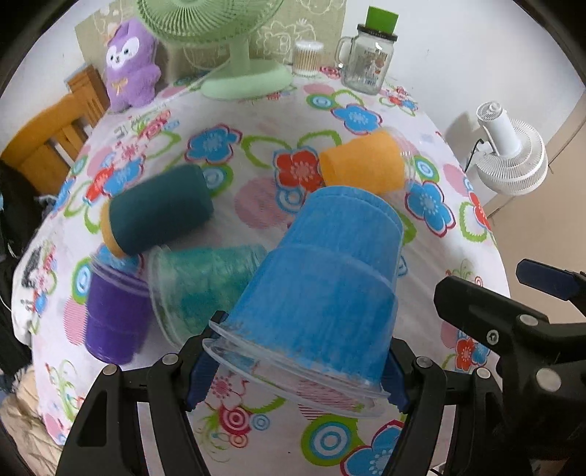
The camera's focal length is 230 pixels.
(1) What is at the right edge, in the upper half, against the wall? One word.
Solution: Fan
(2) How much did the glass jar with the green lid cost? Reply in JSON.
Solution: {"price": null, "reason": "can't tell from the photo"}
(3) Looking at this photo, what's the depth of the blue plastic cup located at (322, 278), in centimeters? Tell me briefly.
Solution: The depth is 6.8 centimeters.
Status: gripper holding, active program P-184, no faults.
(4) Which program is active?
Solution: The active program is P-184.
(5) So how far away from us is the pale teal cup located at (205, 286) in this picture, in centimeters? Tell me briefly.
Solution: Its depth is about 13.0 centimeters.
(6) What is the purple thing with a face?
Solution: It is a plush owl toy.
